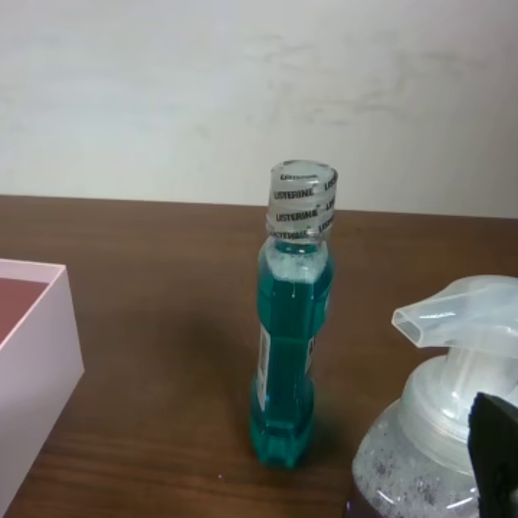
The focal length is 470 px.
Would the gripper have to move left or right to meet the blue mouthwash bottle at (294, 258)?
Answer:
Right.
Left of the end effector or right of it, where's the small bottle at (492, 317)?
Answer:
Right.
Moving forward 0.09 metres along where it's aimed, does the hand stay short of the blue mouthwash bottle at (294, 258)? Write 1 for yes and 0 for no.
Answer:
1
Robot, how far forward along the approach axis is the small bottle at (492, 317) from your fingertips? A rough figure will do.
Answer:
5 centimetres.
